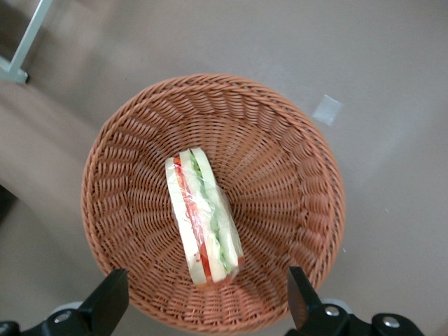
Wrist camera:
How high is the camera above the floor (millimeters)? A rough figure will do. about 345 millimeters
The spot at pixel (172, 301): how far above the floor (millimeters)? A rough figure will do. about 39 millimeters
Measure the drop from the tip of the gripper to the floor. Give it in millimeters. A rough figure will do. about 191 millimeters
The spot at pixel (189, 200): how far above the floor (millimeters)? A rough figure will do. about 81 millimeters
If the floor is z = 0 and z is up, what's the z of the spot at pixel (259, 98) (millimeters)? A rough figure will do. about 60 millimeters
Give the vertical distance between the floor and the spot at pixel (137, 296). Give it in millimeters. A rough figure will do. about 55 millimeters
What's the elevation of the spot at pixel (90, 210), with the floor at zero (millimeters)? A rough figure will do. about 56 millimeters
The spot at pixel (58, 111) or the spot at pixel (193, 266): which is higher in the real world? the spot at pixel (193, 266)
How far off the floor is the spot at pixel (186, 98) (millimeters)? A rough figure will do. about 39 millimeters
